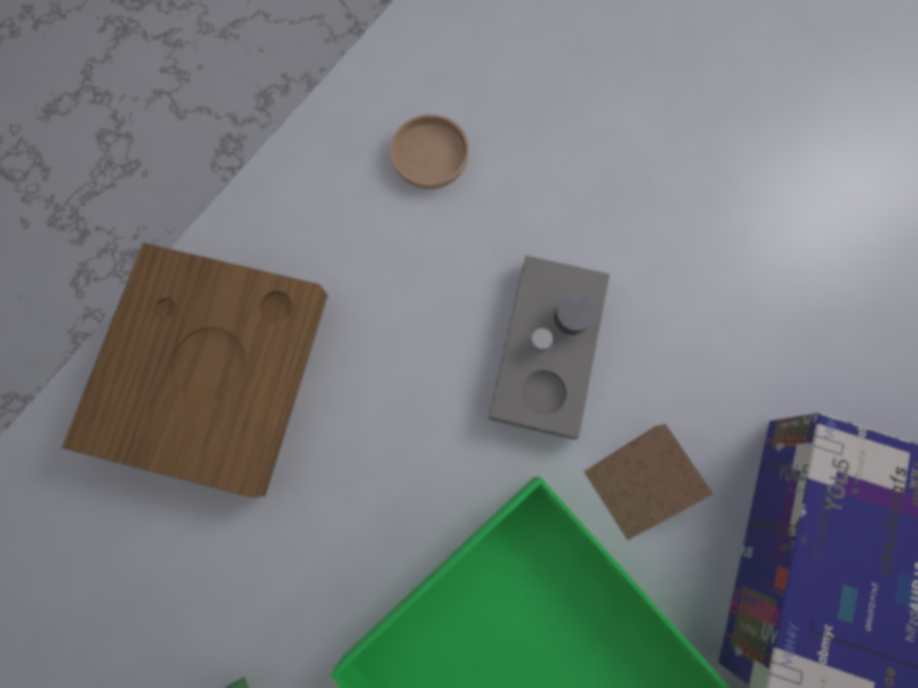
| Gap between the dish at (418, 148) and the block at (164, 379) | 0.09m |
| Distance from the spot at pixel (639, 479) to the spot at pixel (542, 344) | 0.10m |
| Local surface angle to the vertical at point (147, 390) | 90° |
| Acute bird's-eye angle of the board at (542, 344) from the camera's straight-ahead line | 14° |
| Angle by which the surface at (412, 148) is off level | 0° |
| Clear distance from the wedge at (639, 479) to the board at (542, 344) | 0.02m |
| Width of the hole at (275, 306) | 0.02m |
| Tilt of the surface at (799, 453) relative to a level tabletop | 90° |
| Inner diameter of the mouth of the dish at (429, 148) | 0.05m |
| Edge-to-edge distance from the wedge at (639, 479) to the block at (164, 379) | 0.18m |
